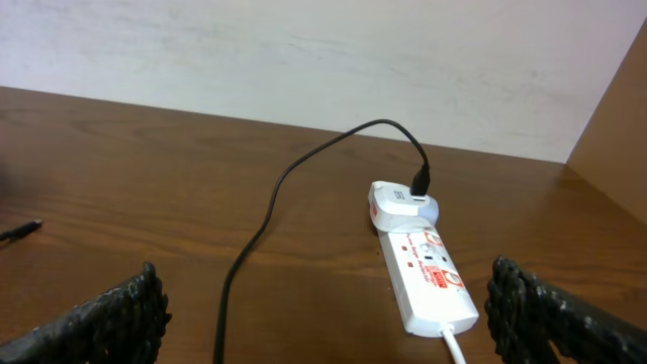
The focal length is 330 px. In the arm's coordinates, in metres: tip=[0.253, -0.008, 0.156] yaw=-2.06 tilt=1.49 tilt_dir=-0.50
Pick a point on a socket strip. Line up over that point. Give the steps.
Socket strip: pixel (430, 273)
Going straight down, the gripper lands: below the picture
Offset right in the picture ≈ 0.120 m
Offset up in the picture ≈ 0.159 m
Picture right, in the arm's axes = (cos(yaw), sin(yaw)) = (cos(-2.06), sin(-2.06)) = (-0.470, -0.883)
Picture up, in the arm's axes = (-sin(yaw), cos(yaw)) = (0.883, -0.470)
Move = offset right × picture right + offset up × picture up = 0.120 × (-0.470, -0.883) + 0.159 × (0.883, -0.470) = (0.084, -0.181) m
Goal = tip + move = (0.253, -0.008) + (0.084, -0.181) = (0.337, -0.189) m
Length of the move = √(0.084² + (-0.181)²) = 0.200 m
Already lined up (within 0.02 m)? 0.200 ≥ 0.02, so no
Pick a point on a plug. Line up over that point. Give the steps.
Plug: pixel (399, 203)
Going straight down, the gripper lands: below the picture
Offset right in the picture ≈ 0.096 m
Offset up in the picture ≈ 0.222 m
Picture right, in the arm's axes = (cos(yaw), sin(yaw)) = (cos(-2.06), sin(-2.06)) = (-0.470, -0.883)
Picture up, in the arm's axes = (-sin(yaw), cos(yaw)) = (0.883, -0.470)
Move = offset right × picture right + offset up × picture up = 0.096 × (-0.470, -0.883) + 0.222 × (0.883, -0.470) = (0.151, -0.189) m
Goal = tip + move = (0.253, -0.008) + (0.151, -0.189) = (0.404, -0.197) m
Length of the move = √(0.151² + (-0.189)²) = 0.242 m
Already lined up (within 0.02 m)? 0.242 ≥ 0.02, so no
